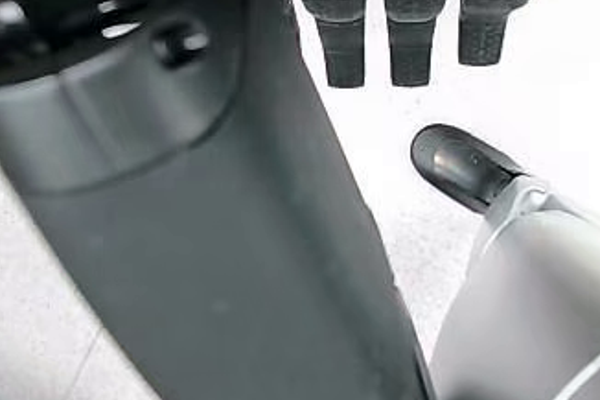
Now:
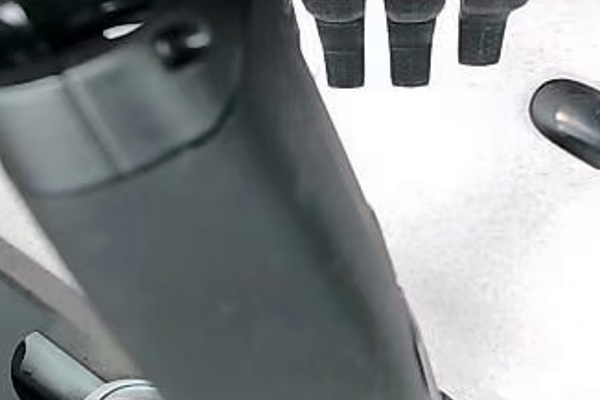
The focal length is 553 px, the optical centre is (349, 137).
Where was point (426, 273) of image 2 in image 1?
hidden
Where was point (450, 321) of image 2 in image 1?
hidden
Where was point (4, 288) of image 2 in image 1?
out of view
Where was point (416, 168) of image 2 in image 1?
hidden
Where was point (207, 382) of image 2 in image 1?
on the gripper
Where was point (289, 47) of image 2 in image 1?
on the gripper
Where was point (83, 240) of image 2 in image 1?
on the gripper
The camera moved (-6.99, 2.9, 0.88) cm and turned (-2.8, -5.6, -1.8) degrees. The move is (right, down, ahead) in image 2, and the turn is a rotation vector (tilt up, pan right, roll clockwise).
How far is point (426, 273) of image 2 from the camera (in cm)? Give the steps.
In image 1: hidden, so can't triangulate
Depth by eye: about 58.5 cm
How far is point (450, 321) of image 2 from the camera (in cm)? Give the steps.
In image 1: hidden, so can't triangulate
Depth by eye: about 57.9 cm
